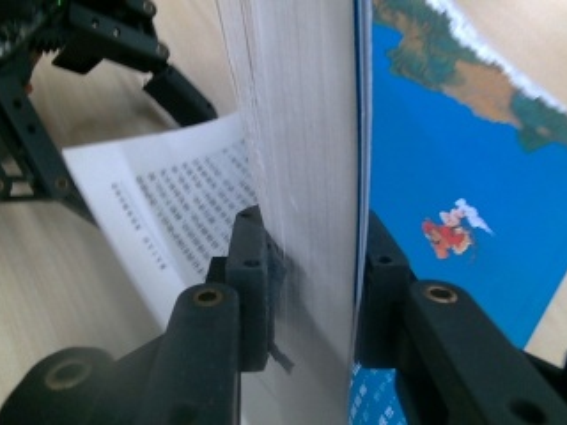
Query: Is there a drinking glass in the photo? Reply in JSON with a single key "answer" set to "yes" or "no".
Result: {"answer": "no"}
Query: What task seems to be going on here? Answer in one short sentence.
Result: A gripper seems to be taking hold of a book, perhaps to pick it up or move it.
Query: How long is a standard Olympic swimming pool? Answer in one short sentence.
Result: A standard Olympic swimming pool is 50 metres long.
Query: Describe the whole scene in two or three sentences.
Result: Two black gripper fingers are on either side of a thick book with a blue cover, and one of its printed pages is fanned out to the left. The cover has a small figure in red and some green and brown artwork on it. Behind it is a light wood-coloured surface, with more black mechanical parts at the upper left.
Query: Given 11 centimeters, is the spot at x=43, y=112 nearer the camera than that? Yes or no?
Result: No.
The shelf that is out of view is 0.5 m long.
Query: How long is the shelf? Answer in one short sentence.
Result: The shelf is 0.5 m long.
